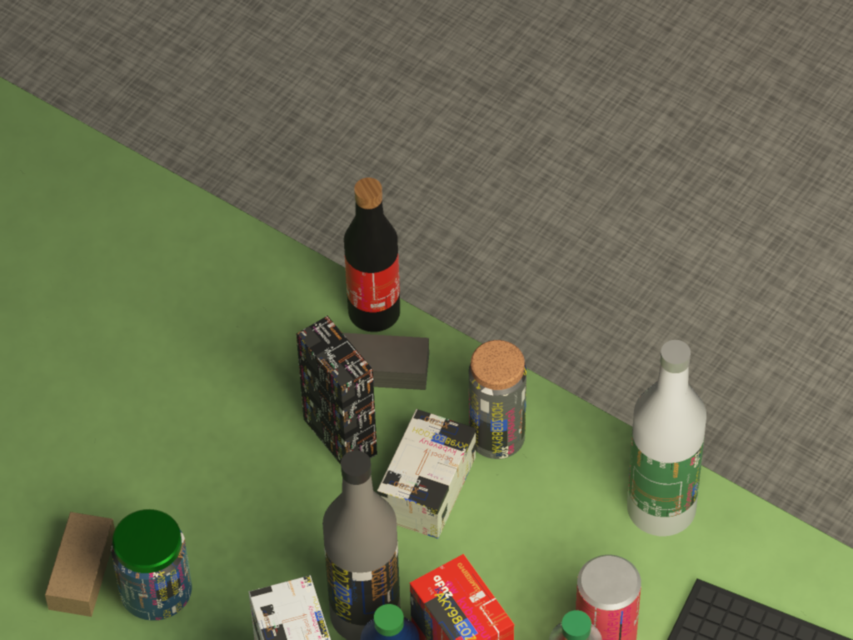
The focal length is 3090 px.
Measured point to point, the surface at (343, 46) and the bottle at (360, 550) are 1.76 meters apart.
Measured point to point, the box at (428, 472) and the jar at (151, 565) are 0.33 meters apart.
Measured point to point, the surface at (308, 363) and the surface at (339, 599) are 0.27 meters apart.
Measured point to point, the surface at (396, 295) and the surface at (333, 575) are 0.42 meters apart.
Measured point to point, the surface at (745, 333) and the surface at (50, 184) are 1.22 meters apart.
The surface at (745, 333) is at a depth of 4.45 meters.
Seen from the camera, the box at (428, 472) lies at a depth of 3.34 meters.
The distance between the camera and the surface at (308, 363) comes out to 3.33 meters.
